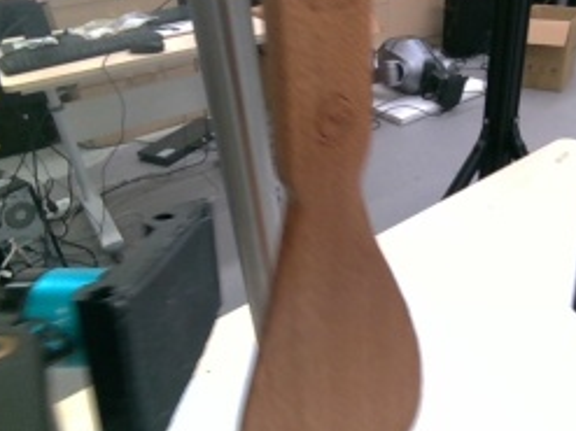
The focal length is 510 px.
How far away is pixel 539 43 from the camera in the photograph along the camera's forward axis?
2430 millimetres

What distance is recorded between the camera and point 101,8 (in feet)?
6.676

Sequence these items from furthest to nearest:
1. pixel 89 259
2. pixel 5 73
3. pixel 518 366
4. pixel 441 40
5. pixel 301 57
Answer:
pixel 441 40, pixel 89 259, pixel 5 73, pixel 518 366, pixel 301 57

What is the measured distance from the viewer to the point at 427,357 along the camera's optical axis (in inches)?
17.68

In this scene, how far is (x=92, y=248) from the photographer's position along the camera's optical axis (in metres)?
1.774

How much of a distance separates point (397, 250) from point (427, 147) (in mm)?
1709

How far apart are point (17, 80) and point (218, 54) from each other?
1.386 metres

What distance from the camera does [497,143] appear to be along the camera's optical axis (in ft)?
4.962

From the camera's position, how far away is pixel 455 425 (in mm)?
390

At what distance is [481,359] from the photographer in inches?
17.20

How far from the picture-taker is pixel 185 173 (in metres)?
2.199

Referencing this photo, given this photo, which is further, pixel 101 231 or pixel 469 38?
pixel 469 38

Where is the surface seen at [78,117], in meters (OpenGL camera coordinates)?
(-0.720, 0.342, -1.847)

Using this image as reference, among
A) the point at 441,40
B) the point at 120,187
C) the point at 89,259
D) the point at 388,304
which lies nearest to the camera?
the point at 388,304

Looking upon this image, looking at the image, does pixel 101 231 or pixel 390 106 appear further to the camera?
pixel 390 106

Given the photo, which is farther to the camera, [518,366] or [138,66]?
[138,66]

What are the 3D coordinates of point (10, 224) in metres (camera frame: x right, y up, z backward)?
(-0.766, -0.025, -1.508)

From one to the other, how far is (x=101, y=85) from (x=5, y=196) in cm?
54.3

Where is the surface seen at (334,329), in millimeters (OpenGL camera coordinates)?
(13, -32, -141)

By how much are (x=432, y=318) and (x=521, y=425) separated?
0.432 ft

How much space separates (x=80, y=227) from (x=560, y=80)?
2.392 meters

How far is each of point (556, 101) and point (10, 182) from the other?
2425 millimetres

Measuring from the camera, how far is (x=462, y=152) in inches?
83.01
